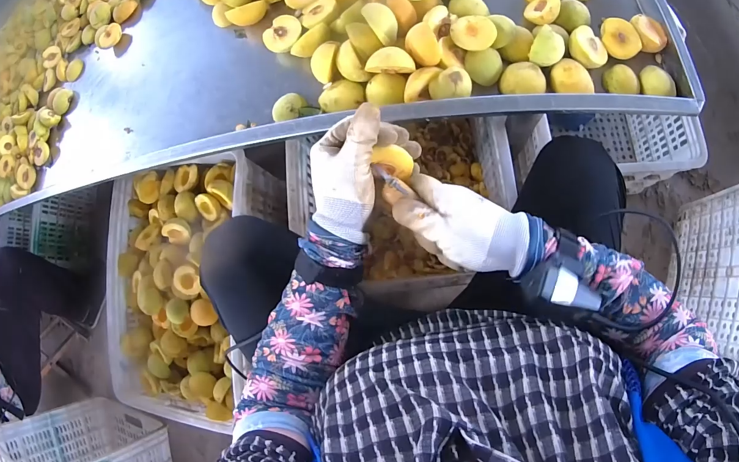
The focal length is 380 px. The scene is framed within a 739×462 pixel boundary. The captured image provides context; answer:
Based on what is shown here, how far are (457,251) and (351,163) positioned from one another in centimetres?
11.5

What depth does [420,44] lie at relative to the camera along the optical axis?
40.4 centimetres

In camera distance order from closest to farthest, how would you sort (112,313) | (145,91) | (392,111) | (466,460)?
(466,460)
(392,111)
(145,91)
(112,313)

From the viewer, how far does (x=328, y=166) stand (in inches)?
12.75

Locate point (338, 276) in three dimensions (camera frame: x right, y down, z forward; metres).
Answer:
(-0.028, 0.041, 0.343)

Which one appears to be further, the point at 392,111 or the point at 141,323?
the point at 141,323

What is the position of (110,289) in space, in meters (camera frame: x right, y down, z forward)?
(-0.566, 0.124, 0.670)

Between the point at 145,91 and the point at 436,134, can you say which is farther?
the point at 436,134

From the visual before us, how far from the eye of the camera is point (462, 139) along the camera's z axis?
79.1cm

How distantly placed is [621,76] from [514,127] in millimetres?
200

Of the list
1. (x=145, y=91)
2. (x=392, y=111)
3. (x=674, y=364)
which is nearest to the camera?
(x=674, y=364)

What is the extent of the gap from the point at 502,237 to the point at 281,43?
1.304 feet

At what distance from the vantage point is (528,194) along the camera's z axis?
46.2 centimetres

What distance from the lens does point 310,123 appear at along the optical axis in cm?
43.6

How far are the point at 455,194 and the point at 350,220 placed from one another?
9.5cm

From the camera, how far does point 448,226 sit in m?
0.308

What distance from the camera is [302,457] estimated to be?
25.2 centimetres

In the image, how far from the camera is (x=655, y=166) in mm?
518

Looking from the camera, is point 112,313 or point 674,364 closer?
point 674,364

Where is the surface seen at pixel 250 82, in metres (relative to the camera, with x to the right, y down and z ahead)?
(-0.179, -0.221, 0.512)

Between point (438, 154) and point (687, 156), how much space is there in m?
0.523

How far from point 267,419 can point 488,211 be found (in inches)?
10.88

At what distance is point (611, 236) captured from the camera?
1.319 feet
